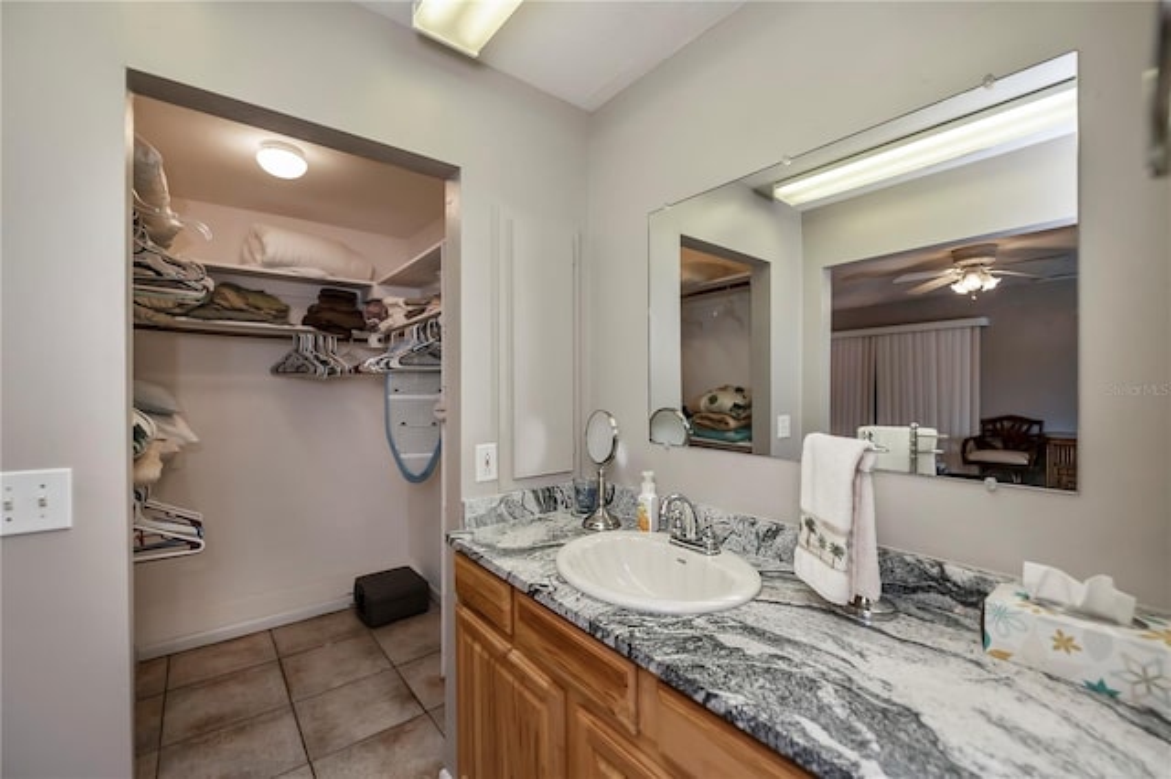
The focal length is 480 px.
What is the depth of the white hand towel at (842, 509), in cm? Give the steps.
Edge pixels: (838, 436), (838, 606)
True span ≈ 35.5 cm
Span in the image = 606 - 436 = 170 px
Distance from the camera = focal length × true span / span in the image = 480 × 35.5 / 170 = 100.2 cm
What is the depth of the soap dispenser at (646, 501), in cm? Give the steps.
Edge pixels: (647, 470), (647, 532)
True span ≈ 19.5 cm
Span in the image = 532 - 470 = 62 px
Distance from the camera = focal length × true span / span in the image = 480 × 19.5 / 62 = 151.0 cm
